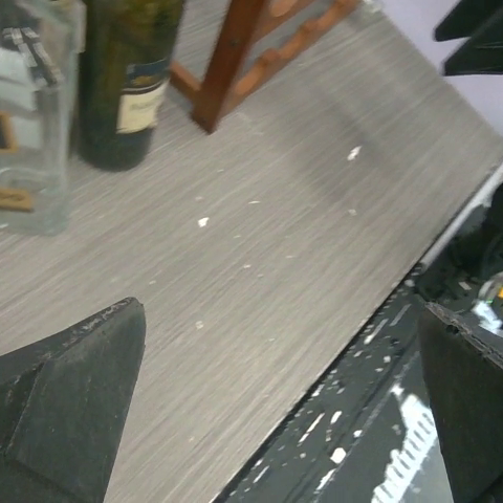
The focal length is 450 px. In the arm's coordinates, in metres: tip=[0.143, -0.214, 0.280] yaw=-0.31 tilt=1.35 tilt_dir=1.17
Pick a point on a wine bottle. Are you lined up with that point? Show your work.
Wine bottle: pixel (131, 25)
Going straight down, the gripper lands at: (160, 410)
Gap right in the picture: about -0.071 m
Gap up in the picture: about 0.216 m
Picture right, in the arm's axes = (cos(yaw), sin(yaw)) = (cos(-0.31), sin(-0.31)) = (0.952, -0.305)
Picture up, in the arm's axes = (-sin(yaw), cos(yaw)) = (0.305, 0.952)
Move = gap right * picture right + gap up * picture up = -0.071 * (0.952, -0.305) + 0.216 * (0.305, 0.952) = (-0.002, 0.227) m
Goal = tip + move = (0.143, -0.214) + (-0.002, 0.227) = (0.141, 0.013) m
Distance to move = sqrt((-0.002)^2 + 0.227^2) = 0.227 m
Lined up (within 0.02 m)? 0.227 >= 0.02, so no
